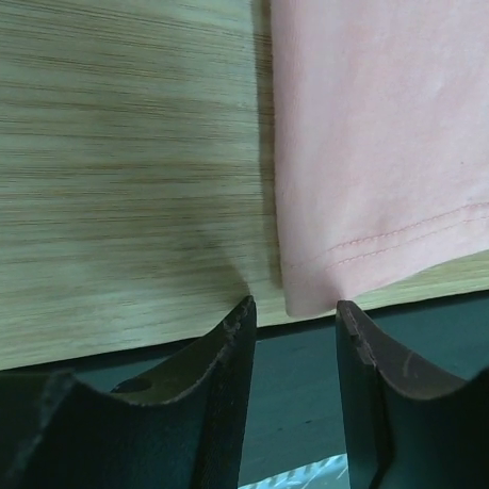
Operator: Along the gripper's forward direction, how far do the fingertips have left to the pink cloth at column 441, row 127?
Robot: approximately 4.0 cm
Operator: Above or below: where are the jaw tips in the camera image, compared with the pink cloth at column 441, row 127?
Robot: below
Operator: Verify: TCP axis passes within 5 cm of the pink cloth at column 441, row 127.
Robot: nope
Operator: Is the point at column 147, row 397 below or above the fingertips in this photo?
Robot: below
